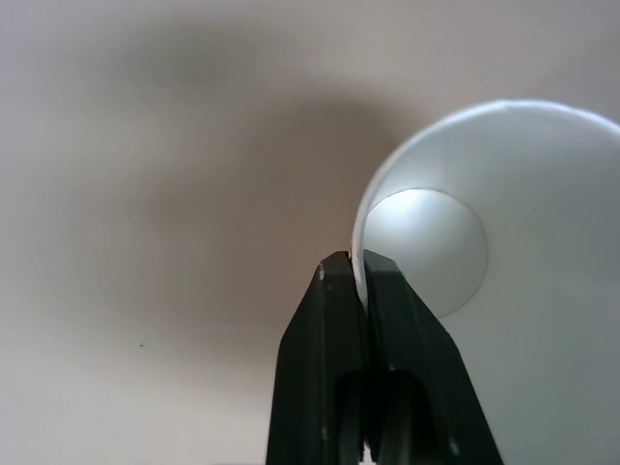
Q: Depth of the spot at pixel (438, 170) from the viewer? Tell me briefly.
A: Approximately 12 centimetres.
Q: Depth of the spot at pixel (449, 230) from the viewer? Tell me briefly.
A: Approximately 13 centimetres.
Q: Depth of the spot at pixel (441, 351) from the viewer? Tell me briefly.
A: Approximately 6 centimetres.
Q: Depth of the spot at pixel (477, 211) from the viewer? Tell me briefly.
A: Approximately 13 centimetres.
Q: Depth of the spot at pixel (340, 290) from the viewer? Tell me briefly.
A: Approximately 7 centimetres.
